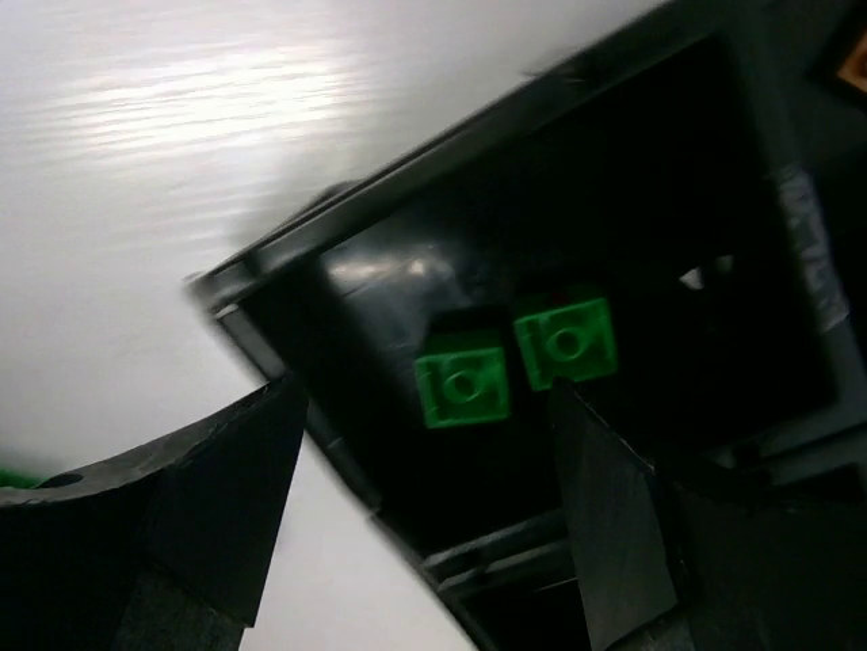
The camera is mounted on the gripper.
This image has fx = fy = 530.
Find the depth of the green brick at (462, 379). It's 20.5 cm away.
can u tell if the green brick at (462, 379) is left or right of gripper My answer: right.
